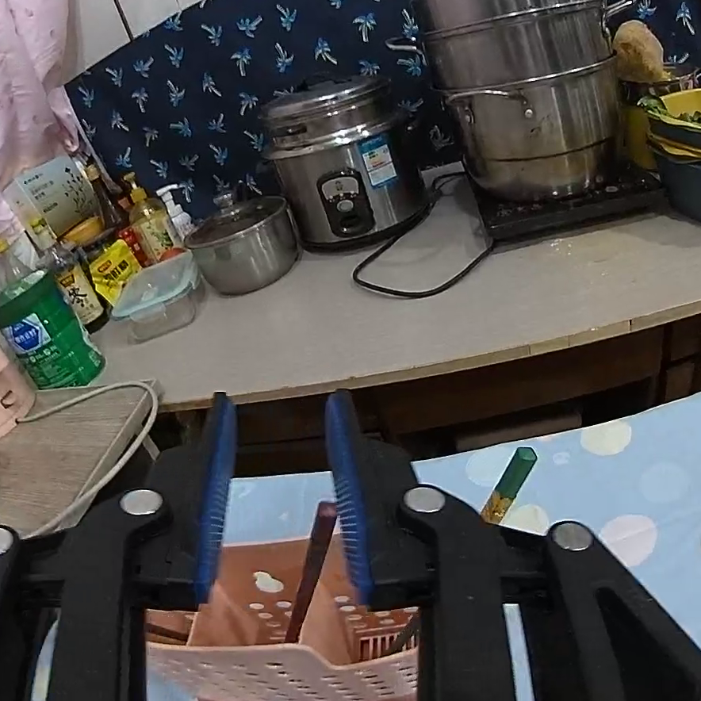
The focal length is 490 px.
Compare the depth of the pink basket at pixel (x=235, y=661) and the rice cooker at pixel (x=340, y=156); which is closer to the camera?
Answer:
It's the pink basket.
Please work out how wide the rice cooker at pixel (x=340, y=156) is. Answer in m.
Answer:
Approximately 0.219 m.
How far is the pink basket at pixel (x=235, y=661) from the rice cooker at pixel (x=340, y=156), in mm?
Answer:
~664 mm
